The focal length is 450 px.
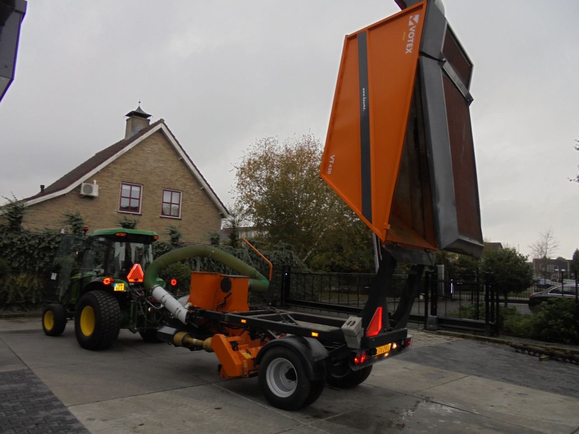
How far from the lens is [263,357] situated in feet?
18.3

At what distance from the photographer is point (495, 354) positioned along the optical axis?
953cm

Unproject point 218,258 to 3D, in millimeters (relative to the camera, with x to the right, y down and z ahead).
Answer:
(-1180, 685, 7395)

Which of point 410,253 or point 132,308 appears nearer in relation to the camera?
point 410,253

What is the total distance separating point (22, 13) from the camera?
7.71 ft

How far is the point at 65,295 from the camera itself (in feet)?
30.2

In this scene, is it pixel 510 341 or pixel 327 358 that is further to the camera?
pixel 510 341

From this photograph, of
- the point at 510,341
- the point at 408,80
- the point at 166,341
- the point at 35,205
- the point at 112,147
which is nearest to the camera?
the point at 408,80

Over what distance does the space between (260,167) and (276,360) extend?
19.3 metres

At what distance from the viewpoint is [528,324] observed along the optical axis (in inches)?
440

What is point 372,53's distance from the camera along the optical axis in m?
5.04

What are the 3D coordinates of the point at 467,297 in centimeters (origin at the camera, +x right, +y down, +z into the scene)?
(492, 222, 1235)

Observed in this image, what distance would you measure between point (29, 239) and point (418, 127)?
11.5 meters

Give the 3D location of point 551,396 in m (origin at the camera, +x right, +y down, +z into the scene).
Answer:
(3.84, 2.63, 6.55)

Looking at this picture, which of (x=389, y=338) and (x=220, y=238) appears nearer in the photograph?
(x=389, y=338)

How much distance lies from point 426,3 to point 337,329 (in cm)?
364

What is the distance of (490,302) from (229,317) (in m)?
8.13

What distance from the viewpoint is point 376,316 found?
5.12 meters

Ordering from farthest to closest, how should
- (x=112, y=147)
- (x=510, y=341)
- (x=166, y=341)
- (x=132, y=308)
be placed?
(x=112, y=147) → (x=510, y=341) → (x=132, y=308) → (x=166, y=341)

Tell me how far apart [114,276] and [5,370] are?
2.61 metres

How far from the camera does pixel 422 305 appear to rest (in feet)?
45.3

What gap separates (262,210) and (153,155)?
6910 mm

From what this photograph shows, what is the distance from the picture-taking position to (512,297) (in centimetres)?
1502
